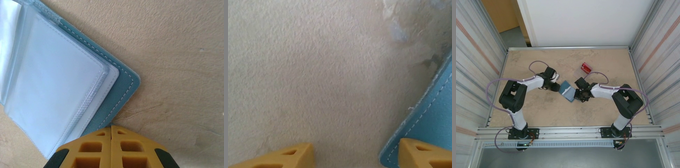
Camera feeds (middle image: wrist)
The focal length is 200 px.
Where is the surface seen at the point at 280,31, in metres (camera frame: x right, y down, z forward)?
(-0.026, -0.023, 0.088)

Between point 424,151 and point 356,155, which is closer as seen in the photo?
point 424,151

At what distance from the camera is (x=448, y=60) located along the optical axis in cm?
7.8

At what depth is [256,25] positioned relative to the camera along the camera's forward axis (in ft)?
0.283

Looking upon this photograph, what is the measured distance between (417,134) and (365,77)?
35 mm

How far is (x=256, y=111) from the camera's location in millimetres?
92

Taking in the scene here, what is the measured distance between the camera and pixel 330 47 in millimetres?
91

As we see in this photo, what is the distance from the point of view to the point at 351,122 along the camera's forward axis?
9.7 cm

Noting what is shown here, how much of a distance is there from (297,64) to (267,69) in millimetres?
13

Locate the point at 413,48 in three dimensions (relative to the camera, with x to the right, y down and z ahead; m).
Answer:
(0.036, -0.017, 0.094)

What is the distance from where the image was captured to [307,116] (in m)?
0.094

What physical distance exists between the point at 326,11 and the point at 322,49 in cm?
1.7

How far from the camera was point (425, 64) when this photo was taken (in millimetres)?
96

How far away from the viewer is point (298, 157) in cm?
7.7

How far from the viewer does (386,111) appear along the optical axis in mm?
98

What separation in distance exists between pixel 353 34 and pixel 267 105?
1.97 inches

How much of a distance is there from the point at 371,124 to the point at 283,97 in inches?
1.73

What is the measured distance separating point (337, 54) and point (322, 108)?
26mm

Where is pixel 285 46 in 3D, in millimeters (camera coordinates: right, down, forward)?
(-24, -17, 89)

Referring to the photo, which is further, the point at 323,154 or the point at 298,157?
the point at 323,154
